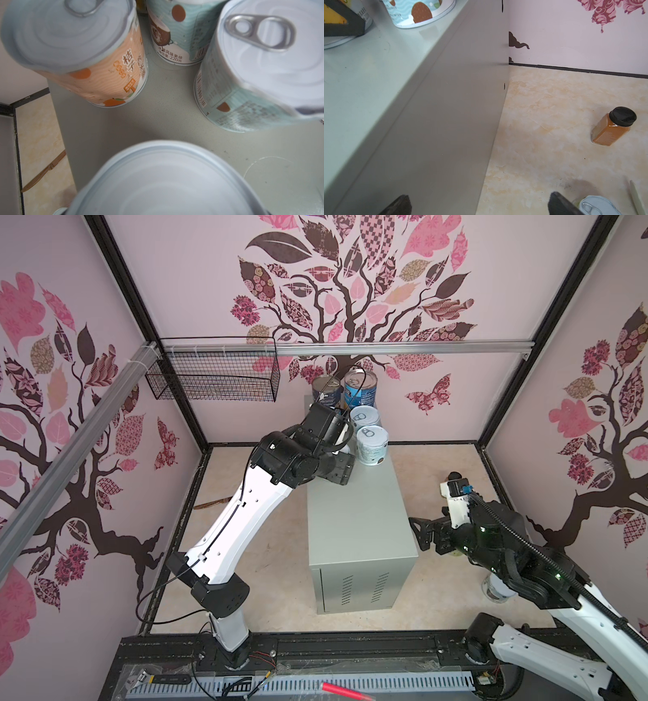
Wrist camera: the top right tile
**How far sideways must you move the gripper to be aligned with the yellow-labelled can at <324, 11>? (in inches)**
Around 5.7 in to the left.

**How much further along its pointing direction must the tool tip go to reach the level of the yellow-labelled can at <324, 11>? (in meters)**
That'd be 0.104 m.

